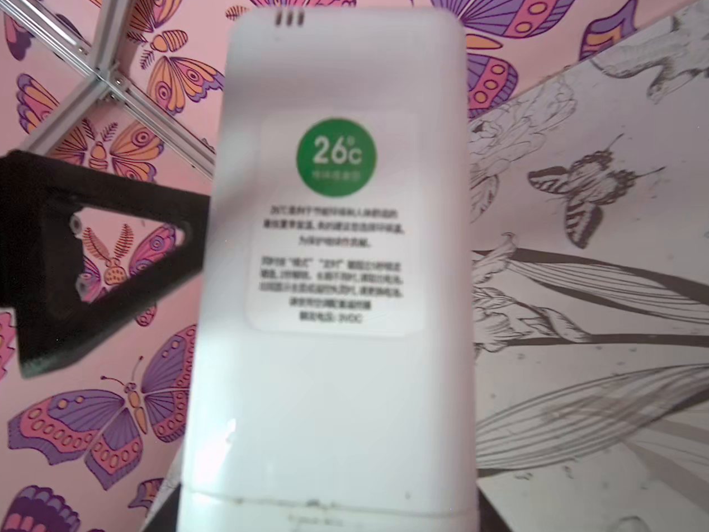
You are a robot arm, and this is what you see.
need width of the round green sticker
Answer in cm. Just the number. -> 1.6
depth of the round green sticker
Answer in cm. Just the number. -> 7.7
